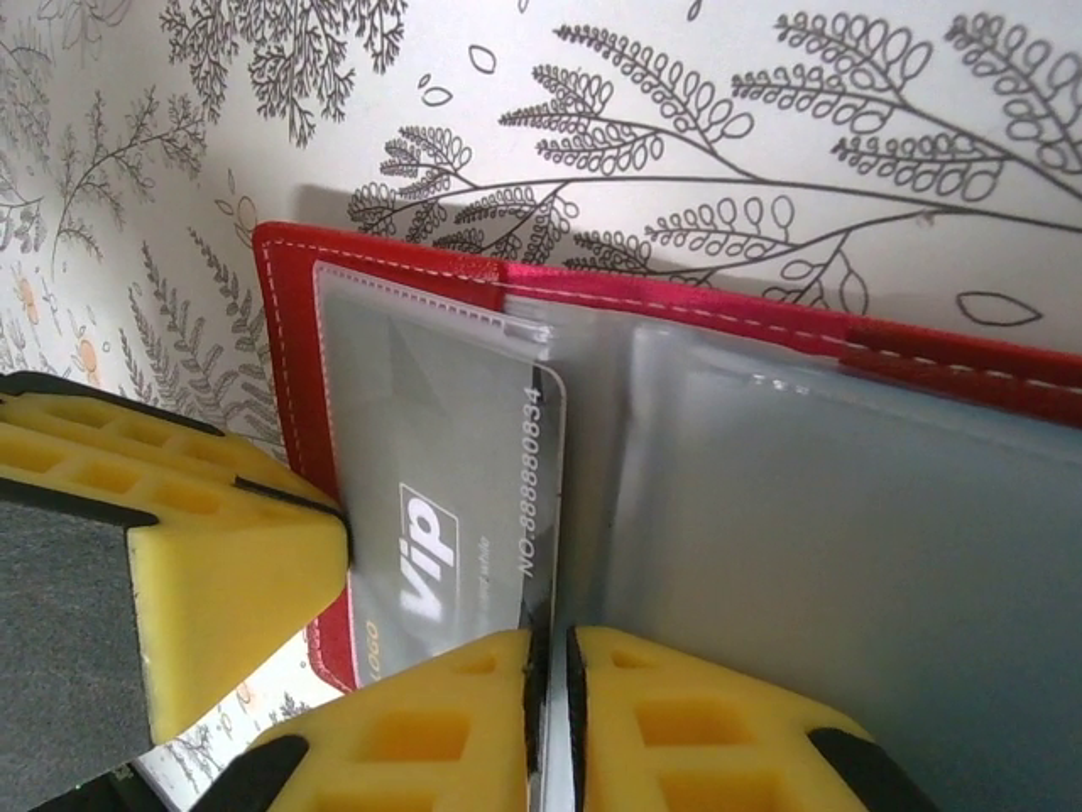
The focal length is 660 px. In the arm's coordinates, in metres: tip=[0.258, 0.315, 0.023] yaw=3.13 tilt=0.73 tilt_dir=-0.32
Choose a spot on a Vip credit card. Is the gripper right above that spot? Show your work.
Vip credit card: pixel (447, 508)
Going straight down, the gripper lands at: (554, 657)
Error right in the picture ≈ -0.020 m
Error up in the picture ≈ 0.018 m
Picture right, in the arm's axes = (cos(yaw), sin(yaw)) = (cos(3.13), sin(3.13)) = (-1.000, 0.012)
Picture up, in the arm's axes = (-sin(yaw), cos(yaw)) = (-0.012, -1.000)
Move = error right · picture right + error up · picture up = -0.020 · (-1.000, 0.012) + 0.018 · (-0.012, -1.000) = (0.020, -0.018) m
New position = tip + move = (0.258, 0.315) + (0.020, -0.018) = (0.278, 0.297) m
Length of the move = √(0.020² + (-0.018)²) = 0.027 m
Lined up (within 0.02 m)? 0.027 ≥ 0.02, so no
